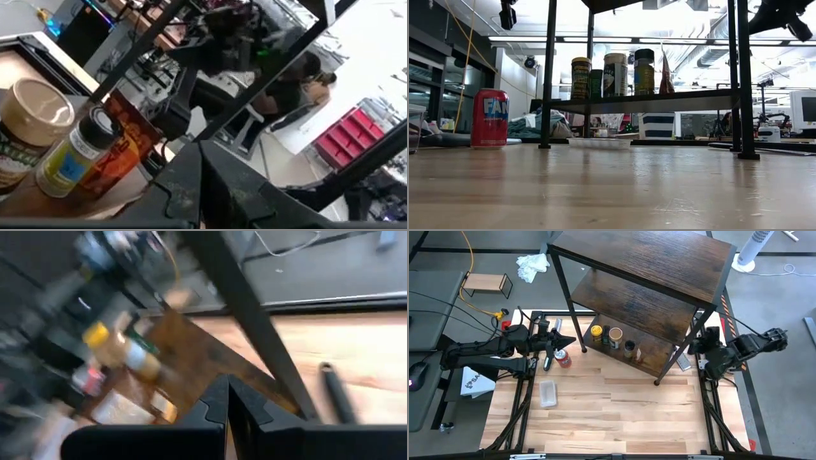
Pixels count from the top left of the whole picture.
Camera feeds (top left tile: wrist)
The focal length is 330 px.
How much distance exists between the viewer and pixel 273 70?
1.939 feet

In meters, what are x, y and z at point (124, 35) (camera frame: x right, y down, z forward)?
(-0.552, -0.549, 2.230)

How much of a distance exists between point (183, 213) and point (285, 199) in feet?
0.07

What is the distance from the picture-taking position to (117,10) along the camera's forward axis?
7.000ft

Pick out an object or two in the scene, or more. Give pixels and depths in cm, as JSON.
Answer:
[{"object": "slim reddish packet", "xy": [127, 145], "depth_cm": 45.9}]

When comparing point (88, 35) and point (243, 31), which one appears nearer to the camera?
point (243, 31)

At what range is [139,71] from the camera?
3478mm

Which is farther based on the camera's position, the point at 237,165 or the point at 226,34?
the point at 226,34

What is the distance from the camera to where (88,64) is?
7.821 ft

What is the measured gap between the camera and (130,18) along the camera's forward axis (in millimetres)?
2144

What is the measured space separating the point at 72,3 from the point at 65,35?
0.27 meters

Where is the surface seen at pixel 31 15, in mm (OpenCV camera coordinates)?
(-1552, -886, 2749)

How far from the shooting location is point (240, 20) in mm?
567

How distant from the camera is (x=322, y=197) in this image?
29.84 inches

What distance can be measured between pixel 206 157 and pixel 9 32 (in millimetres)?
2710

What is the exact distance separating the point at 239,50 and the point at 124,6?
5.900 ft

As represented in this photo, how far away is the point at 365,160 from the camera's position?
0.73 metres

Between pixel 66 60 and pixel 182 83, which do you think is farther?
pixel 66 60
